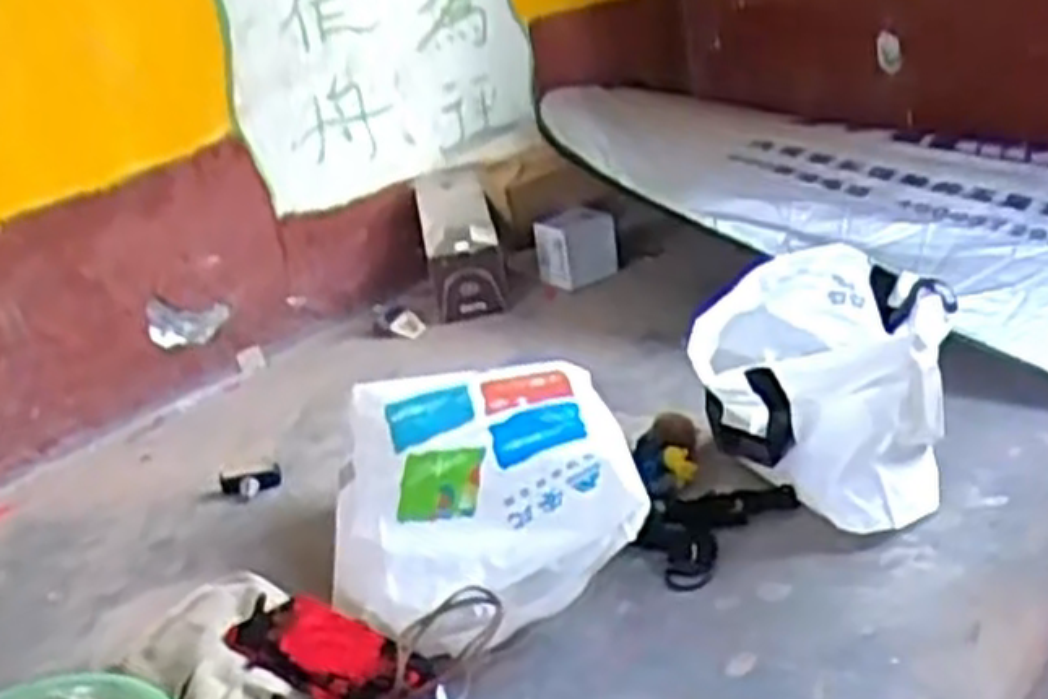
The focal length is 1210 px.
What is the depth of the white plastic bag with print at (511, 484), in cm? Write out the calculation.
Edges: (337, 502), (649, 502)
Real span ≈ 30.4 cm
Span in the image = 649 - 337 = 312 px
Distance = focal length * real span / span in the image = 1210 * 30.4 / 312 = 117.9 cm
